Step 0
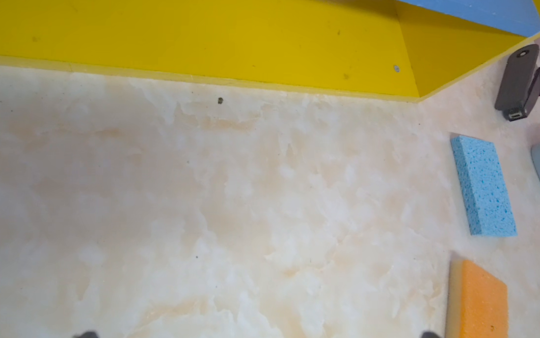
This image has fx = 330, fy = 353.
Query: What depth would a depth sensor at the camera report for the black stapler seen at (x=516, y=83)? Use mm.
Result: 535 mm or so.
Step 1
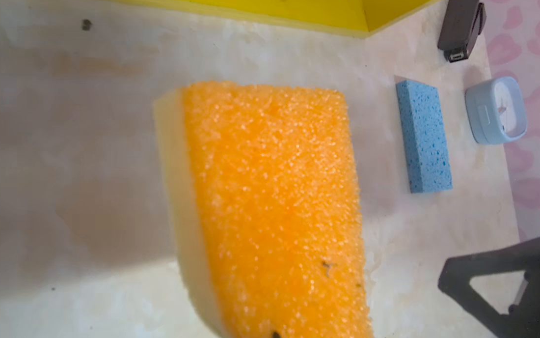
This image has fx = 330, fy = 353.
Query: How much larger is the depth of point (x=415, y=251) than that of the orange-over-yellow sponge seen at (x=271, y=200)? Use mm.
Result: It's 273 mm deeper.
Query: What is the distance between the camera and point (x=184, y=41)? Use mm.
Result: It's roughly 217 mm from the lens.
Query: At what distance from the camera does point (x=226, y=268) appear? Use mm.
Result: That's 81 mm.
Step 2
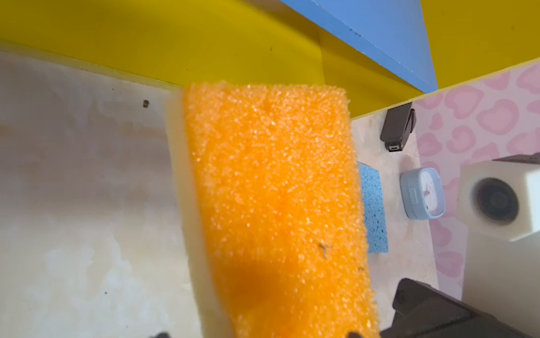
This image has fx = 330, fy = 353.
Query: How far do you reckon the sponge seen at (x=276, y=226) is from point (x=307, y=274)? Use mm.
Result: The distance is about 20 mm.
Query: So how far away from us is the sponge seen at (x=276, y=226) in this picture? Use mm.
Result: The camera is 113 mm from the sponge seen at (x=276, y=226).
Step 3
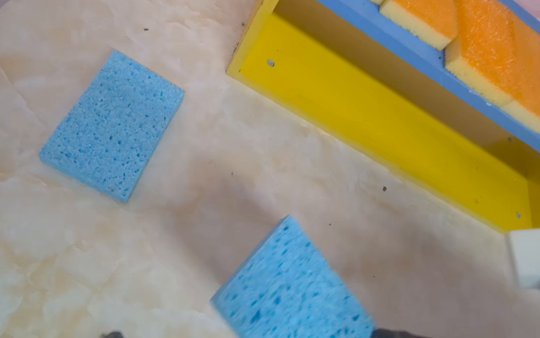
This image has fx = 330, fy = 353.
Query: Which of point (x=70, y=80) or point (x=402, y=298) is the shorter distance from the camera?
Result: Point (x=70, y=80) is the nearer one.
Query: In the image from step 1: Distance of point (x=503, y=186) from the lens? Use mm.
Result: It's about 571 mm away.
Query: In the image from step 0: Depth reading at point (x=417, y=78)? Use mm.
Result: It's 427 mm away.
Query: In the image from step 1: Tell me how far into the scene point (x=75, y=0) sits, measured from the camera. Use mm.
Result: The camera is 176 mm from point (x=75, y=0).
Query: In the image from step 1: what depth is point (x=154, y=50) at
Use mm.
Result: Its depth is about 202 mm.
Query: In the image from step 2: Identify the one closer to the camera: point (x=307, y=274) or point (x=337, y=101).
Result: Going with point (x=307, y=274).
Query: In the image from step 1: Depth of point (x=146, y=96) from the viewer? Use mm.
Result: It's roughly 195 mm from the lens.
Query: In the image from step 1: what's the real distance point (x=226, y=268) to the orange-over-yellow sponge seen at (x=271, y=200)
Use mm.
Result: Close to 22 mm.
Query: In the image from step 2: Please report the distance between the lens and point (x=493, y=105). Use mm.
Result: Around 733 mm.
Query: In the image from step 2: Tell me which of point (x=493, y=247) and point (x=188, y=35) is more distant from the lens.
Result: Point (x=188, y=35) is farther.
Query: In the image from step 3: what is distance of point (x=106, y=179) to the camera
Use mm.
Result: 269 mm or so.
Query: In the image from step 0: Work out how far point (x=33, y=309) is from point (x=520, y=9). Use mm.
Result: I'd say 439 mm.
